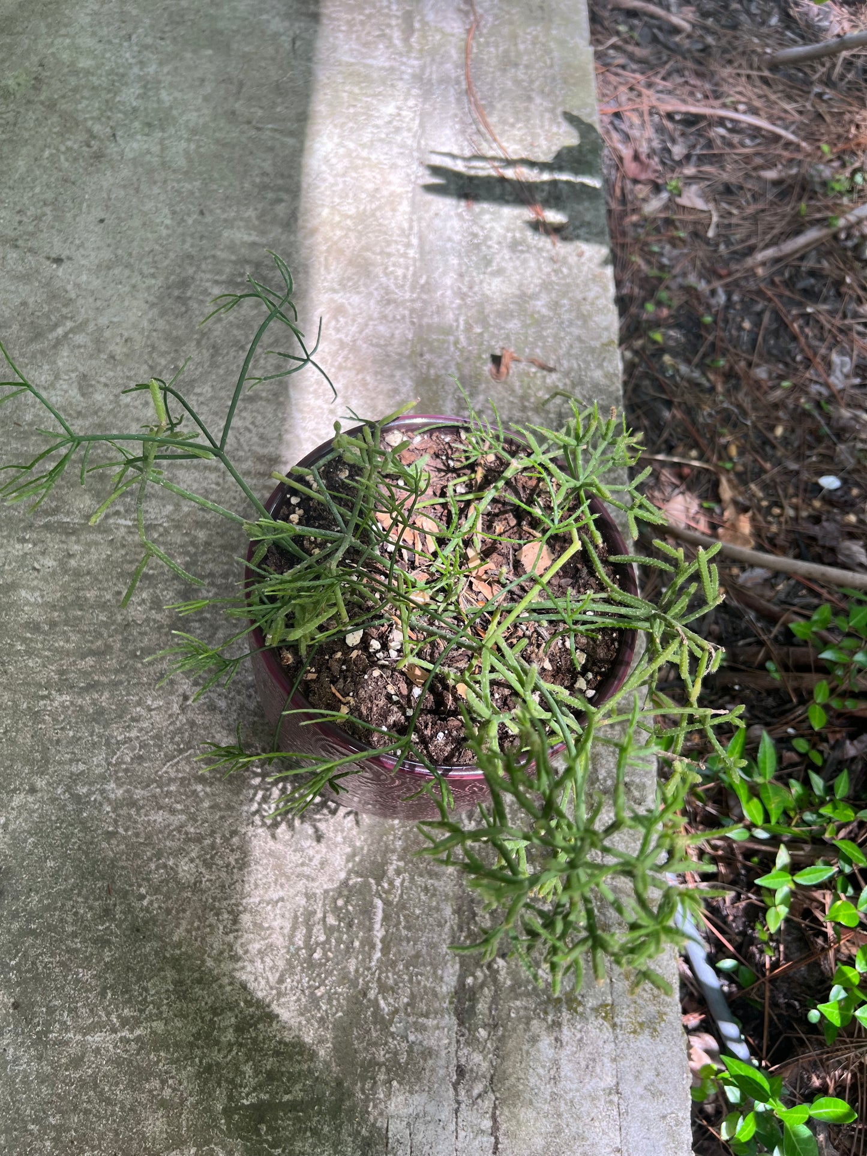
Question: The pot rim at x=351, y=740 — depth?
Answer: 39.0 centimeters

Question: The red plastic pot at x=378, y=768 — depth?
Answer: 39.1 centimeters

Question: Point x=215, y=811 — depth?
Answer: 49.2 centimeters

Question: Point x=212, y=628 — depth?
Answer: 52.2 centimeters

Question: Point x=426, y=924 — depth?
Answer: 48.4 centimeters

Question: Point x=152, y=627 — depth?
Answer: 52.2 centimeters

